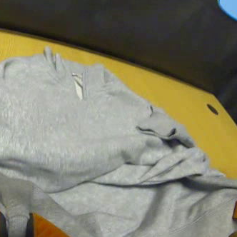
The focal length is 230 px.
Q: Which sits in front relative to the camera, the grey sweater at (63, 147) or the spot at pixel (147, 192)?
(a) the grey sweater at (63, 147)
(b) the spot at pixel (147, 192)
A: a
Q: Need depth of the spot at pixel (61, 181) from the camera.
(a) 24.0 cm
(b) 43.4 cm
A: a
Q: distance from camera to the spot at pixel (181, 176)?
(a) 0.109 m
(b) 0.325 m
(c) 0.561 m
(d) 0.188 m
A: b
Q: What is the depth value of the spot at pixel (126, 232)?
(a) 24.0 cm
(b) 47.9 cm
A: a
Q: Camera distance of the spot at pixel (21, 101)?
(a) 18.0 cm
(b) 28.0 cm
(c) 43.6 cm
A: b
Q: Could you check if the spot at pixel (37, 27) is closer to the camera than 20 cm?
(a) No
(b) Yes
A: a
